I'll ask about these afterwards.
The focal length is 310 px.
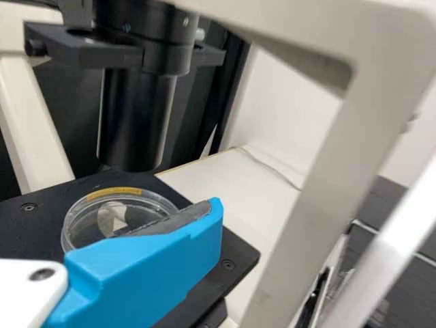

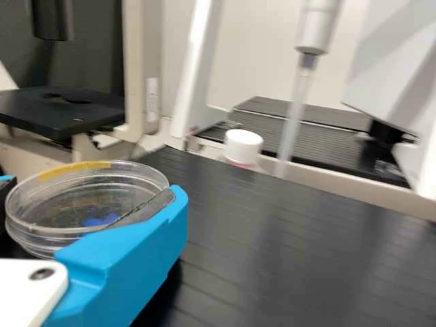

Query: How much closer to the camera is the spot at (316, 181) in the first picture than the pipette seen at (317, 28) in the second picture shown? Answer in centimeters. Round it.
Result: 15 cm
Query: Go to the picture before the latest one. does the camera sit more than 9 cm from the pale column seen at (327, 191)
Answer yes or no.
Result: yes
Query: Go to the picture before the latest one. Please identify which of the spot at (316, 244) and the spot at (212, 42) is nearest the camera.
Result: the spot at (316, 244)
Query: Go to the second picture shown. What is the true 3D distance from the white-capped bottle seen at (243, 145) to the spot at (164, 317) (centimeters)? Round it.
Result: 22 cm
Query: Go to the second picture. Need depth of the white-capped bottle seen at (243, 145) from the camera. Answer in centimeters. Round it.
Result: 33 cm
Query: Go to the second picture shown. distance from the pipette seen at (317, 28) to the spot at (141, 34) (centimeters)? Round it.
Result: 18 cm
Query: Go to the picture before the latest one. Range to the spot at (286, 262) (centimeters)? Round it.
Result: 17 cm
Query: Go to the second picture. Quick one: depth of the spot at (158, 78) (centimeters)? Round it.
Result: 37 cm
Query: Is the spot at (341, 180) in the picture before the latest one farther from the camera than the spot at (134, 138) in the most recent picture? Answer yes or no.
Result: no
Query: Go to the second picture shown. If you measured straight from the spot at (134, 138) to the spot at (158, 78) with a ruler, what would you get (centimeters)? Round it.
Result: 8 cm
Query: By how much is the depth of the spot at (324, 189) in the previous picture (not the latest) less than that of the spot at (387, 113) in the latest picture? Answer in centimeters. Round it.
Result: 27 cm
